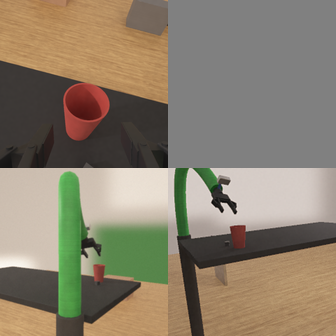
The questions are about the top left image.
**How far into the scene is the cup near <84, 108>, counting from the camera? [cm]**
32.0 cm

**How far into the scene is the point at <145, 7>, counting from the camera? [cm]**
231.7 cm

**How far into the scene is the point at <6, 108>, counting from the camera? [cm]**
33.3 cm

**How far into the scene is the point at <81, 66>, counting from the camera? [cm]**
181.8 cm

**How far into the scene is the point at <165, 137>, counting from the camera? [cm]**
34.7 cm

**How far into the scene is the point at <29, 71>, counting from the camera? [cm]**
40.7 cm

